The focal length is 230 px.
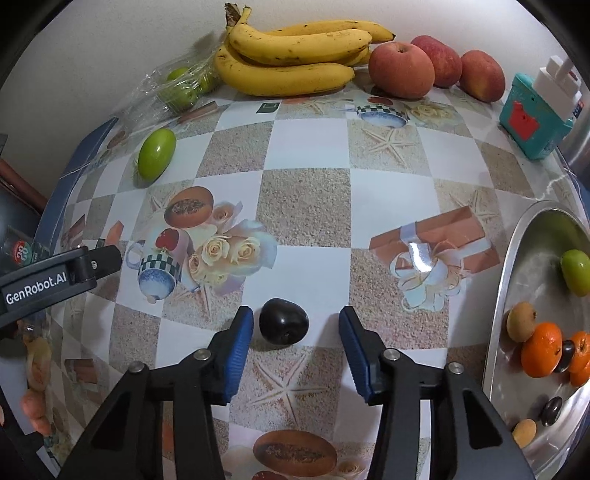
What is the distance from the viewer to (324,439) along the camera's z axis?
0.102 m

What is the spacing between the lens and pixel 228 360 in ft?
0.252

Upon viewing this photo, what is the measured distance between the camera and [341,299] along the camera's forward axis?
131 mm

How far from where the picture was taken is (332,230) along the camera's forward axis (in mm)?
145

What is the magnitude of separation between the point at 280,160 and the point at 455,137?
170 mm

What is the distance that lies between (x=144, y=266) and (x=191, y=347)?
0.278 feet

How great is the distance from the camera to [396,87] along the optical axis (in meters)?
0.165

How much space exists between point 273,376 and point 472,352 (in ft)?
0.426

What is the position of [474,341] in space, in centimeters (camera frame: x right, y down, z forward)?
(11.8, 5.7, 10.4)

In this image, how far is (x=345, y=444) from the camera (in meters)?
0.099

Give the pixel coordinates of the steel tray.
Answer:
(516, 281)

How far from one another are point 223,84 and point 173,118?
87mm

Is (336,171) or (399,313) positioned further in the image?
(336,171)

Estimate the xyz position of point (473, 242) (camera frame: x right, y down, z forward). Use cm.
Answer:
(12.8, -0.8, 12.4)

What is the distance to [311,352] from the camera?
0.124 meters

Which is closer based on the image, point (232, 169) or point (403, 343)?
point (403, 343)

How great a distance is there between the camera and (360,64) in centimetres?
20.4

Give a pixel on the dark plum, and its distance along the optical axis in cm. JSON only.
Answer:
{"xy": [283, 322], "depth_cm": 11.2}

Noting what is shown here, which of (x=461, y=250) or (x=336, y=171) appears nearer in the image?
(x=461, y=250)
